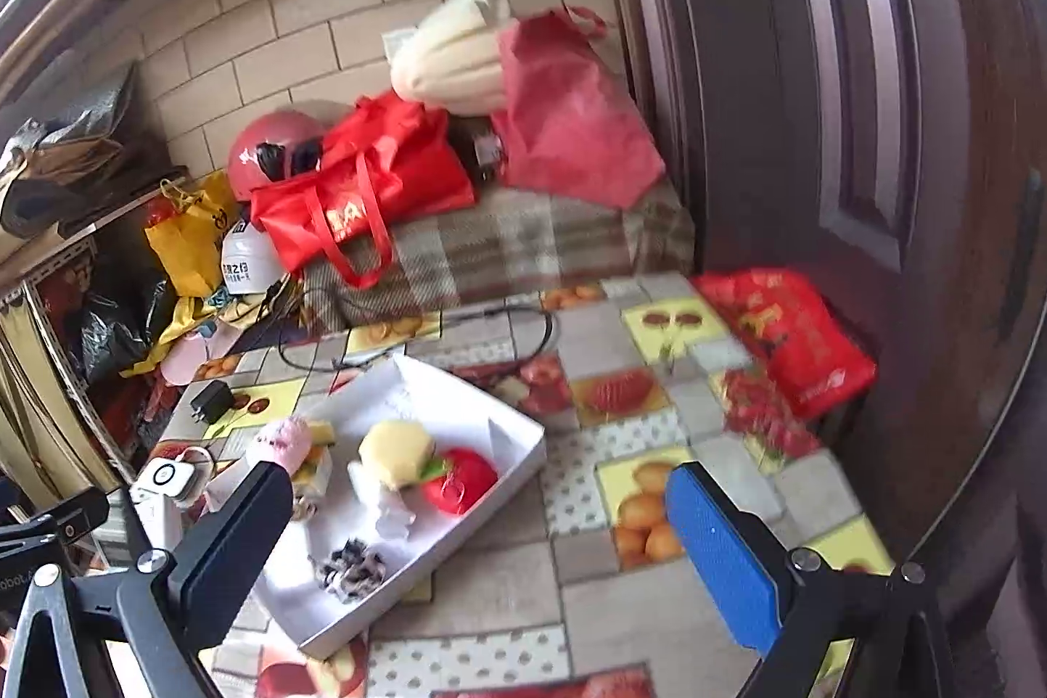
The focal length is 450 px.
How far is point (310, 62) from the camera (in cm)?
86.8
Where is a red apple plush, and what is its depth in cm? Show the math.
Position in the image: (457, 477)
Edge pixels: (431, 504), (480, 455)
Size in pixels = √((480 - 431)² + (504 - 455)²) = 69 px
Physical size ≈ 6.2 cm
Depth = focal length × physical size / size in pixels = 450 × 6.2 / 69 = 40.4 cm
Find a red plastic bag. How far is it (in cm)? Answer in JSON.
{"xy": [575, 136], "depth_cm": 65.2}
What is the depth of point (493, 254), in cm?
77.9
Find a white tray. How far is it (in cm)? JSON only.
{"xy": [401, 388], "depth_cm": 56.8}
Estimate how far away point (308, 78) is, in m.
0.889
